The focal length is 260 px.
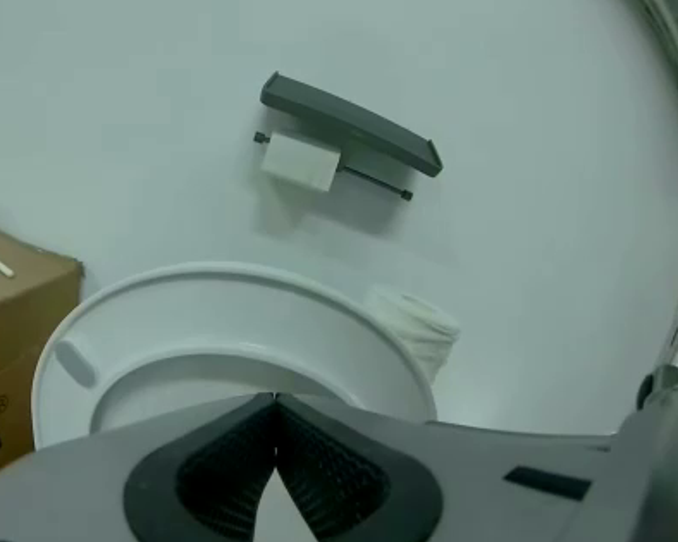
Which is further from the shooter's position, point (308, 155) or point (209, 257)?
point (209, 257)

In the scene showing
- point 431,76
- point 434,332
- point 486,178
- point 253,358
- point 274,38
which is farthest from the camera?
point 486,178

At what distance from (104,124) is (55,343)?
0.42 m

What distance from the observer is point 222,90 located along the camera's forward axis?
1.137 ft

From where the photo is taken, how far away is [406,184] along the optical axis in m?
0.47

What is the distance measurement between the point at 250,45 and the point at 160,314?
45.7 cm

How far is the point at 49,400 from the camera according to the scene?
0.386ft

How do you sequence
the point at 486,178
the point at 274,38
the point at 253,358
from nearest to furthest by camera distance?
the point at 253,358 < the point at 274,38 < the point at 486,178

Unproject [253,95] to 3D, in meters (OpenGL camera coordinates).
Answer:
(-0.127, 0.293, -0.362)

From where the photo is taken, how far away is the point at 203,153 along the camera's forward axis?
36.7 centimetres

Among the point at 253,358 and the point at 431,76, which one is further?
the point at 431,76

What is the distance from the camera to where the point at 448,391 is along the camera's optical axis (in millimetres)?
633

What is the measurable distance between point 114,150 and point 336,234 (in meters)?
0.43

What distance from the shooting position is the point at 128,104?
30.4 cm

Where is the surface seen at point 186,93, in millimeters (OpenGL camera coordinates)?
(-239, 304, -331)

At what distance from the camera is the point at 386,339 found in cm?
19.4

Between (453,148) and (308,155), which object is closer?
(308,155)

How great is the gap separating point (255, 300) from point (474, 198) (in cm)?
50.9

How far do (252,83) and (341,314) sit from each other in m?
0.41

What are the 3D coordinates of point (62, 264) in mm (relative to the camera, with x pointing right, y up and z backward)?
(-501, 9, -308)

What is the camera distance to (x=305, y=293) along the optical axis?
175 millimetres

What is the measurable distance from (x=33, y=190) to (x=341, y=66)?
65.2 cm

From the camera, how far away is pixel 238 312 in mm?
165
